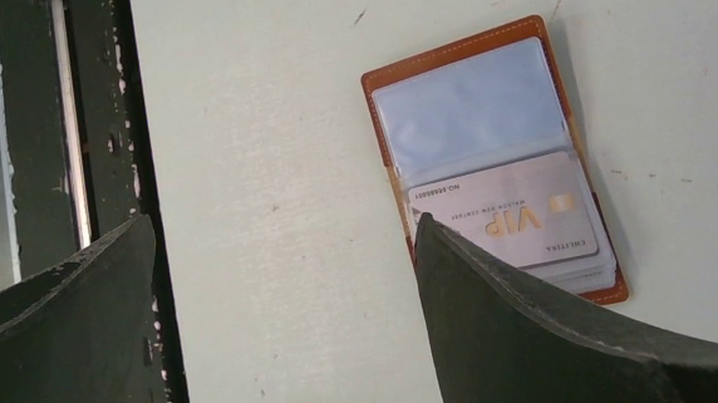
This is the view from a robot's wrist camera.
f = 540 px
So in this frame, is the gripper off to the left or the right of the card holder at (470,112)?
Left

Is the white VIP card to be moved right or left in the image to line up with the gripper, which stays still?
Left

On the screen, to get to the card holder at (470,112), which vertical direction does the white VIP card need to take?
Up

If the gripper moves 0.07 m straight forward, do its fingertips undershoot the position level with the card holder at (470,112)?
Yes

